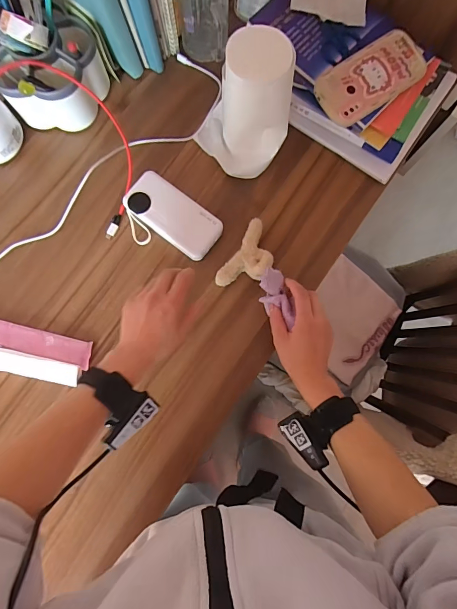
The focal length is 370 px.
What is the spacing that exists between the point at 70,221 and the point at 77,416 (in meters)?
0.319

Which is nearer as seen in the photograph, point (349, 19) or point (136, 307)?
point (136, 307)

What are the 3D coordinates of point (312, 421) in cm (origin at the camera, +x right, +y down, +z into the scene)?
(10.2, 14.2, 44.7)

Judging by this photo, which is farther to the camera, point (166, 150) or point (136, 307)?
point (166, 150)

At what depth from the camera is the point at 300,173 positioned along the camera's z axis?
0.585 m

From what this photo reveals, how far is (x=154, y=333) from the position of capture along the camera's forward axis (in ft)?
1.416

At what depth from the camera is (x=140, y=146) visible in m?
0.580

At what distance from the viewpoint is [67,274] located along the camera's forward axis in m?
0.557

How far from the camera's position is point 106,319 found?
0.543 m

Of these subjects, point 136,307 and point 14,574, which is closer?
point 14,574

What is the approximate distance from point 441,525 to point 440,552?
0.043 meters

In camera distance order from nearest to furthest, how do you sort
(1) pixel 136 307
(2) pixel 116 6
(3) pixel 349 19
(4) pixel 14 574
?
(4) pixel 14 574, (1) pixel 136 307, (2) pixel 116 6, (3) pixel 349 19

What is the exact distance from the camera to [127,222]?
562mm

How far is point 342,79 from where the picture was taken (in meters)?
0.527

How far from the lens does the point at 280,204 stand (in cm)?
57.5

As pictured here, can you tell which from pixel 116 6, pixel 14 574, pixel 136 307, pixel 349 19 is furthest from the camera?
pixel 349 19

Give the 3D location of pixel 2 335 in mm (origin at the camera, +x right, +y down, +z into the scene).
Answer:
(-324, 44, 527)

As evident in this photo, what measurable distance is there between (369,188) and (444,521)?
0.458 meters

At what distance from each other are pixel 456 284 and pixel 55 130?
84.7cm

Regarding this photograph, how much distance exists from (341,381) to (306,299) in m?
0.365

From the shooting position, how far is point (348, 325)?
0.801m

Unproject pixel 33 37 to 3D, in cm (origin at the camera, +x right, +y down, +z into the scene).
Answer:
(-24.4, -33.4, 46.1)

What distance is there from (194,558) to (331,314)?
61.9 cm
